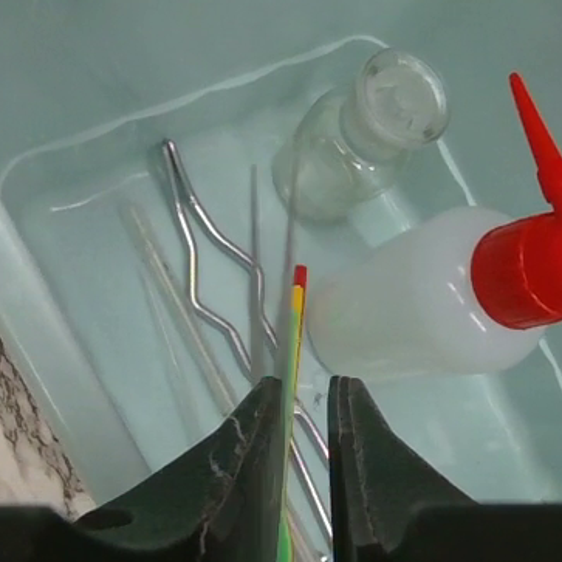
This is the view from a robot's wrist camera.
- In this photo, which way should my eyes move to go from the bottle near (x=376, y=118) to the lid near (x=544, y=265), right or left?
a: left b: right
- b: right
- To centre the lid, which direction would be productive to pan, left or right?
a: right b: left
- a: right
